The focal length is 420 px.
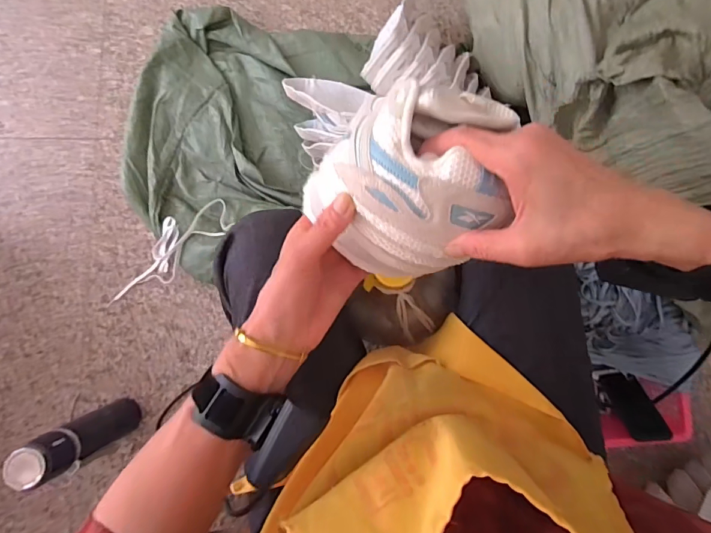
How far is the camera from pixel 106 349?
33.35 inches

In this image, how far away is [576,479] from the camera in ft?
0.982

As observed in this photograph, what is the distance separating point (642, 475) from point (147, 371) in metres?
1.029

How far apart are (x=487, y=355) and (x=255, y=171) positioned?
1.953ft

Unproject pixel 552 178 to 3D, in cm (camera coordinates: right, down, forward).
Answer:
(11.4, -5.1, 22.4)

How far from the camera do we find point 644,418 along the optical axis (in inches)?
30.22

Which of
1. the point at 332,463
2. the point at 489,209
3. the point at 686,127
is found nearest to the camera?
the point at 489,209

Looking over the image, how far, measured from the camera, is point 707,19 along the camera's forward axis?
54.0cm

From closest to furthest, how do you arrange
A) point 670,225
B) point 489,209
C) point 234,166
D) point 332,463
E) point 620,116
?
point 670,225
point 489,209
point 332,463
point 620,116
point 234,166

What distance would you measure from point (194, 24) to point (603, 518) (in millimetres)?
1011

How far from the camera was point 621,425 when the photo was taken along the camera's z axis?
0.778 meters

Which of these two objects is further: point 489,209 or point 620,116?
point 620,116

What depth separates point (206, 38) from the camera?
0.867 metres

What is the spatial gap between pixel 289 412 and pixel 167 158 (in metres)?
0.714

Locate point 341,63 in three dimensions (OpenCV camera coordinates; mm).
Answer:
(-27, -438, 866)

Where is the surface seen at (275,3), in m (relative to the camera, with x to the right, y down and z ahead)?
(-0.175, -0.587, 0.898)

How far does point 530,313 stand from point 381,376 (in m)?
0.167

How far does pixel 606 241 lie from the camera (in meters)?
0.224

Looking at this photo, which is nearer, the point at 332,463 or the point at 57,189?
the point at 332,463

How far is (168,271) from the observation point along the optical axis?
851 mm

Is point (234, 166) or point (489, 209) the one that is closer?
point (489, 209)

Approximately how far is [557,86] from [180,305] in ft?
2.711

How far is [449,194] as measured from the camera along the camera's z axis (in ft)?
0.840
